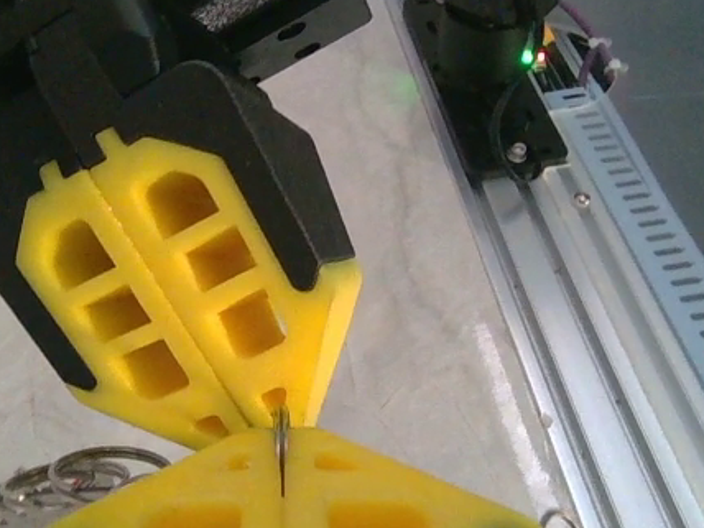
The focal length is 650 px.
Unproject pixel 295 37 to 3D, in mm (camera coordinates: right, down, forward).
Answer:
(-12, -48, 134)

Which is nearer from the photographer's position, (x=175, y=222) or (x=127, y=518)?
(x=127, y=518)

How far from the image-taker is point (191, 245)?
98mm

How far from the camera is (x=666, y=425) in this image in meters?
0.360

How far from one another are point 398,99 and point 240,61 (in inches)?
14.67

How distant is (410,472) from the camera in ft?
0.259

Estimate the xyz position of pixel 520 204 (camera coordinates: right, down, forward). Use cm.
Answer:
(11.0, -4.0, 43.8)

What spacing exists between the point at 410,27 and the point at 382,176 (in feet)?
0.526

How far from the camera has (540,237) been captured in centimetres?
42.6

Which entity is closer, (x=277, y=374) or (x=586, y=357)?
(x=277, y=374)

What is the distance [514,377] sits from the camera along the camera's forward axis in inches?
14.71

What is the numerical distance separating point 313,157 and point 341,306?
3.5 cm

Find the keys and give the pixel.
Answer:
(33, 515)

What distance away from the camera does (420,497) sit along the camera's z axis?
0.074 m

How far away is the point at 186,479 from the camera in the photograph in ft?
0.246

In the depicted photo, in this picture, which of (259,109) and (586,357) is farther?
(586,357)

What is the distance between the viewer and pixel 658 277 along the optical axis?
1.340 ft

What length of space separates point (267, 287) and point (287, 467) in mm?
31
